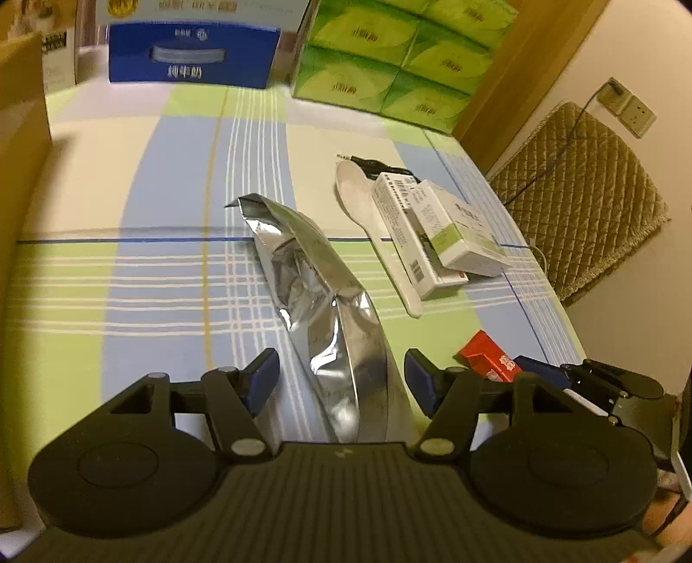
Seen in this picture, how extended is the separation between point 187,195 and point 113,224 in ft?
0.218

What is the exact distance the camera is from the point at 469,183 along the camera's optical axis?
41.2 centimetres

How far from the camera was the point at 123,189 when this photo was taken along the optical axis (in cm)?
21.7

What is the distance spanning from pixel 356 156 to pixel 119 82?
0.340m

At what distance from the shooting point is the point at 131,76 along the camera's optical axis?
0.292m

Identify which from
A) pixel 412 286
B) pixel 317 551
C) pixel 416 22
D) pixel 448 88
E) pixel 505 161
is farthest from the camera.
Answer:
pixel 505 161

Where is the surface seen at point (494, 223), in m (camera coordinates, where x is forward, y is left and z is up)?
(0.377, -0.193, 0.068)

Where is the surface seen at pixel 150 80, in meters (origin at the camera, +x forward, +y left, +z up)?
(0.308, 0.253, 0.257)

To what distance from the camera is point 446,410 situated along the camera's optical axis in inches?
2.94

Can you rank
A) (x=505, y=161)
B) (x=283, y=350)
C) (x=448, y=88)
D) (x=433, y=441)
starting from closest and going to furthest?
(x=433, y=441)
(x=283, y=350)
(x=448, y=88)
(x=505, y=161)

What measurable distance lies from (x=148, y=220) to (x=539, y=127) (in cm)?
91.3

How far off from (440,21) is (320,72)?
17.9 centimetres

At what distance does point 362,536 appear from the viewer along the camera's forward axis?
0.038 meters

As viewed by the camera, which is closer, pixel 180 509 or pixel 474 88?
pixel 180 509

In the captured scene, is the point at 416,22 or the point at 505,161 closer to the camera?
the point at 416,22

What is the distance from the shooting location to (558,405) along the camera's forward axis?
7.0cm

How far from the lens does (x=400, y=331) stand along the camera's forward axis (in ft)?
0.775

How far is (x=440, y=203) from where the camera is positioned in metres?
0.239

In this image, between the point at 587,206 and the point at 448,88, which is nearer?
the point at 448,88

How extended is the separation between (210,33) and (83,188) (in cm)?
24.3

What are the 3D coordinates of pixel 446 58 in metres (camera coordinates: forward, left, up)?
(0.356, -0.144, 0.302)

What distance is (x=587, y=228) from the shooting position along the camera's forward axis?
1.985 feet

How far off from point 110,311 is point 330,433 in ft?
0.516
